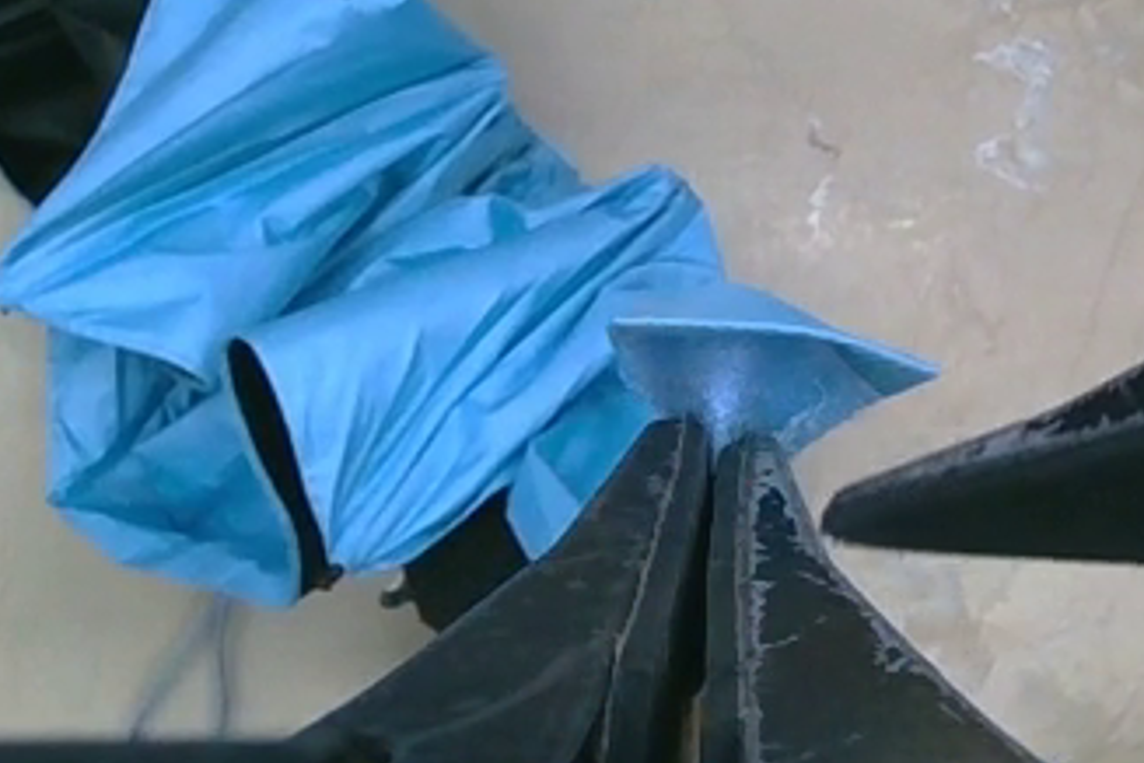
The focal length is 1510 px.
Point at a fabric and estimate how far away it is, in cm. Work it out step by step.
Position in the image: (285, 173)
Opposite edges: (49, 445), (472, 40)
Apparent span = sqrt((472 - 49)^2 + (445 - 40)^2) = 586 px
True span ≈ 15.8 cm
Distance = focal length * true span / apparent span = 1510 * 15.8 / 586 = 40.7 cm
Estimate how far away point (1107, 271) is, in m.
0.59
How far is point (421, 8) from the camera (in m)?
0.38
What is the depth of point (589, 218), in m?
0.38
